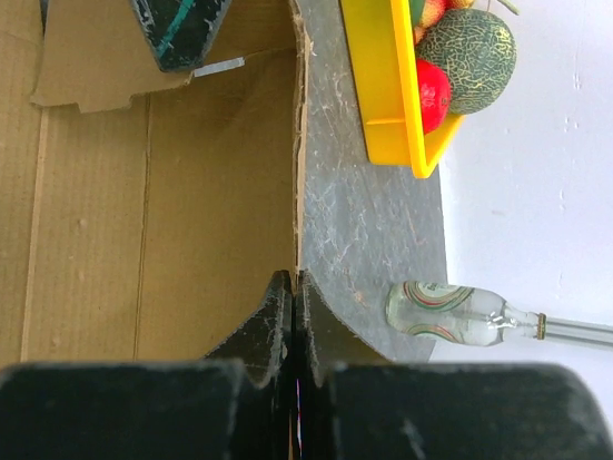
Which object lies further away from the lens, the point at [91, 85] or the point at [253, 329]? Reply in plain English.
The point at [91, 85] is farther.
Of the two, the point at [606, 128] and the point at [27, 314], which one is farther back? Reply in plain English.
The point at [606, 128] is more distant.
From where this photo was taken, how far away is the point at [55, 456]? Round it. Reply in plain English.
3 cm.
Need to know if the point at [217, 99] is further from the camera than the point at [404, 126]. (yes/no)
no
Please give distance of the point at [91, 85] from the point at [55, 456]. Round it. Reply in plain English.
About 16 cm.
